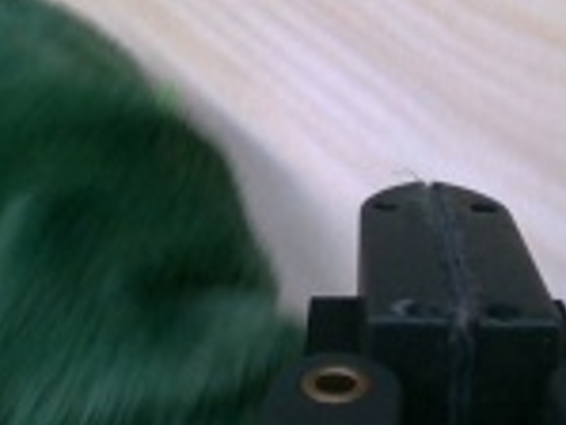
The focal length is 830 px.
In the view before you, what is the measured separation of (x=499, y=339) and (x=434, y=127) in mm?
111

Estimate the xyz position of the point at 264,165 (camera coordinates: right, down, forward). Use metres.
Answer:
(-0.004, -0.011, 0.184)

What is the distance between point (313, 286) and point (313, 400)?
9.9cm

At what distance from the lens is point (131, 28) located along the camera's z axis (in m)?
0.211

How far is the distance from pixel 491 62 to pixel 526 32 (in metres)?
0.012

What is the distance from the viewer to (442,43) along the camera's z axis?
0.191 metres

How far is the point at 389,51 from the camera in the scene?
193mm

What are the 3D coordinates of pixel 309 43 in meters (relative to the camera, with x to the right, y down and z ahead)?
(0.007, -0.041, 0.198)

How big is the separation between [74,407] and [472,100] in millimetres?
118

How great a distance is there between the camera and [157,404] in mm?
97

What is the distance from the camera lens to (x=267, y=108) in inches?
7.53

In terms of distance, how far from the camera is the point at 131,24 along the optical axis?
0.212m

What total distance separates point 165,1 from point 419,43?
2.64 inches

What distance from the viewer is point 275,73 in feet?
0.641

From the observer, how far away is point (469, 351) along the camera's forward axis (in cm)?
7.6

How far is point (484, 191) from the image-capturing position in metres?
0.171

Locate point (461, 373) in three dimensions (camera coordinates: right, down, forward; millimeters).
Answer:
(17, 15, 77)
